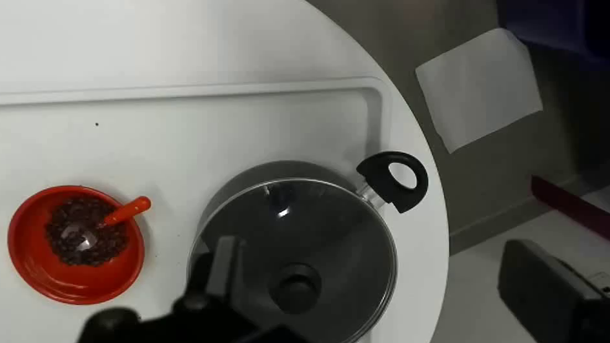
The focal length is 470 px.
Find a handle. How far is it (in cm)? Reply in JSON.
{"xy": [404, 196], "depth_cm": 56.3}
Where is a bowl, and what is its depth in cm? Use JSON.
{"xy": [82, 285], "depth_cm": 63.2}
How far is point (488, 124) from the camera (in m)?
1.51
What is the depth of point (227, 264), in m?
0.14
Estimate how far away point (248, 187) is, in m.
0.52
